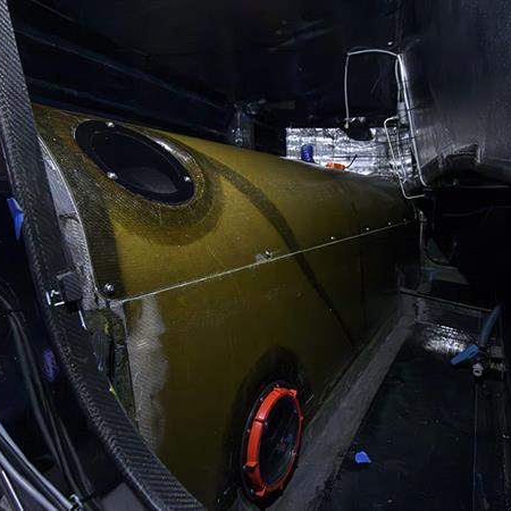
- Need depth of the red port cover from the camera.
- Seen from the camera, the red port cover lies at a depth of 68.8 centimetres.
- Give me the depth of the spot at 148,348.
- The picture puts the spot at 148,348 at a depth of 47.3 centimetres.
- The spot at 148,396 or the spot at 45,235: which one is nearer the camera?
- In this photo, of the spot at 148,396 and the spot at 45,235, the one closer to the camera is the spot at 45,235.
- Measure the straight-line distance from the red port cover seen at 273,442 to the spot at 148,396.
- The distance separating the red port cover seen at 273,442 and the spot at 148,396 is roughly 31.1 centimetres.
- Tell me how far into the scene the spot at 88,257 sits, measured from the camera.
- Along the camera's viewing axis, the spot at 88,257 is 44.2 centimetres out.
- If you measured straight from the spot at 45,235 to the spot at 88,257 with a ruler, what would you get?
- distance from the spot at 45,235 to the spot at 88,257 is roughly 6.5 centimetres
